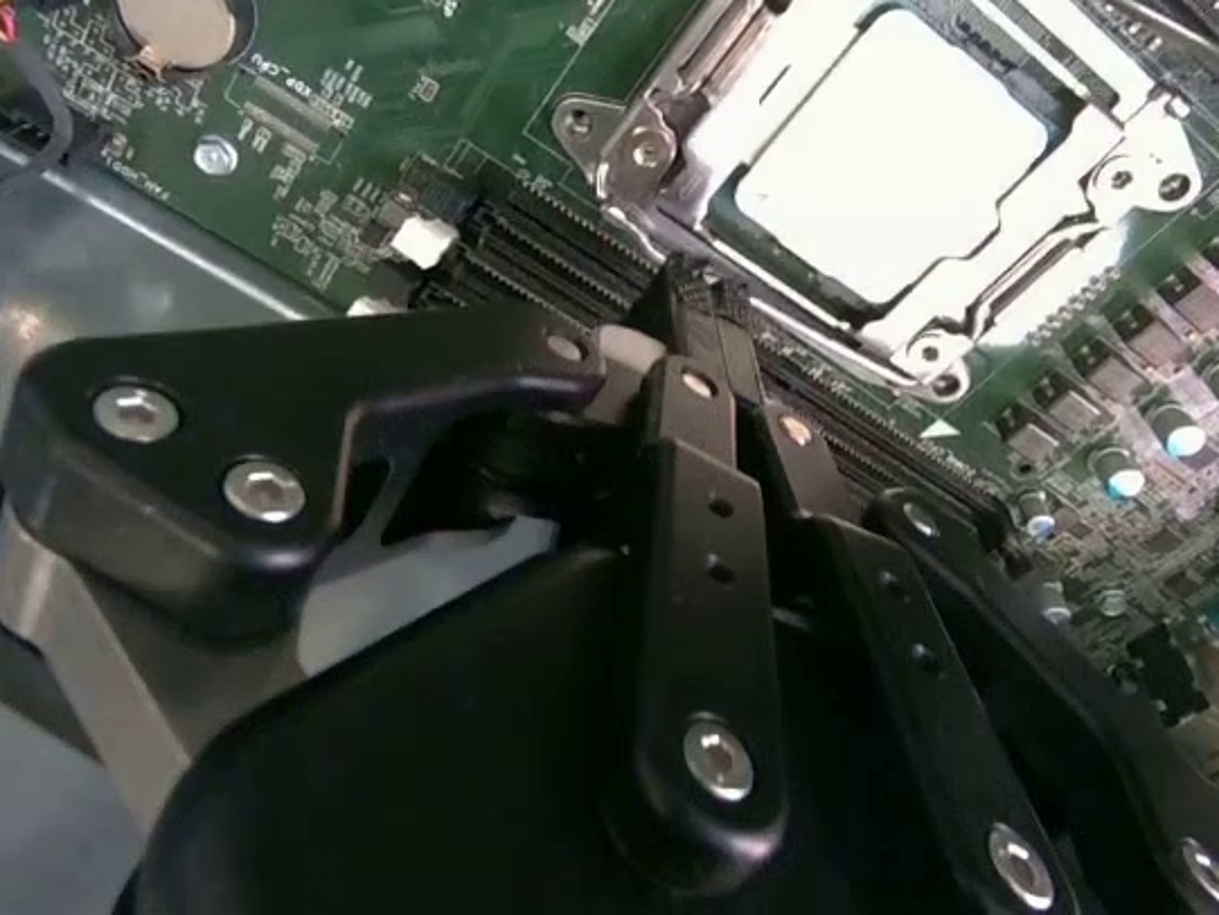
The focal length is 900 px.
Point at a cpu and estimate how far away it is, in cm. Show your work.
Pixel: (893, 149)
Endpoints: (813, 267), (979, 68)
Span in the image = √((979 − 813)² + (267 − 68)²) = 259 px
True span ≈ 4.3 cm
Distance from the camera = focal length × true span / span in the image = 900 × 4.3 / 259 = 14.9 cm
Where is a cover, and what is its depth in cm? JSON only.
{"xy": [690, 59], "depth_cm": 14.9}
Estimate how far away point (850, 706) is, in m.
0.081
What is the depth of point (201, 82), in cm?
16.1
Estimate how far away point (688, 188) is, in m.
0.160
